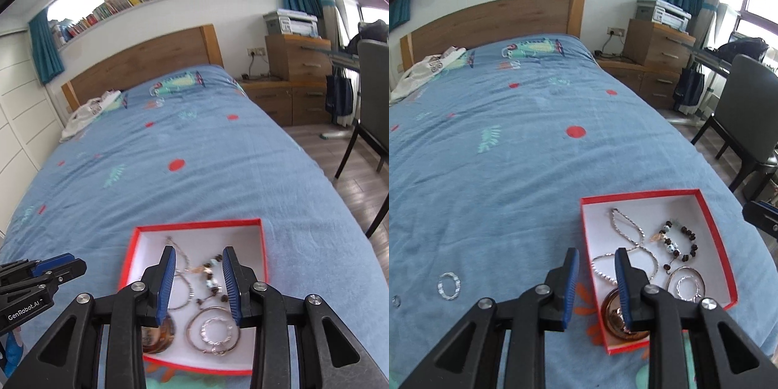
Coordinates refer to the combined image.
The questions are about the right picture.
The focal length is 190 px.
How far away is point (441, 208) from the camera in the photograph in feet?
0.867

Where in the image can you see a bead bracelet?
(680, 242)

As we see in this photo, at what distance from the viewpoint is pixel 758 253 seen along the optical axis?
0.255 m

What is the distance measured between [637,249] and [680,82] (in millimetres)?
1565

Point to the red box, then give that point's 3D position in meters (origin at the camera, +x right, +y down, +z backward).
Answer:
(719, 244), at (0.207, 0.075, -0.233)

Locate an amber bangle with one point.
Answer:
[614, 318]

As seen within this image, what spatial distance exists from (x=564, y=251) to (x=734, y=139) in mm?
971

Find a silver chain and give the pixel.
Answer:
[628, 225]

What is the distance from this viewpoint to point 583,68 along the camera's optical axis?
0.793 metres

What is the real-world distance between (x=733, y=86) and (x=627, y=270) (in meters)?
1.044

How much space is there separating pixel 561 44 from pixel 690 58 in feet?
3.871

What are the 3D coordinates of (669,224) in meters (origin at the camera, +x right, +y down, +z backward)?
(0.134, 0.047, -0.278)

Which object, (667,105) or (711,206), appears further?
(667,105)

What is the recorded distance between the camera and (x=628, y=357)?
16.9cm

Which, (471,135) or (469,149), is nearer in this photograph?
(469,149)

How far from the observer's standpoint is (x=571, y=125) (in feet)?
1.429

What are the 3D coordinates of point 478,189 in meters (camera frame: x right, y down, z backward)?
(-0.184, -0.011, -0.297)

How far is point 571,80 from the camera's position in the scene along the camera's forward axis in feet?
2.117

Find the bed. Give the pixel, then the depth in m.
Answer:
(505,168), 0.333 m

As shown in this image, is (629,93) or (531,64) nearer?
(629,93)

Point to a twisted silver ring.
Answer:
(449,285)

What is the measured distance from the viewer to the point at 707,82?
1245mm

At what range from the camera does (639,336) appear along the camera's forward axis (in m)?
0.173
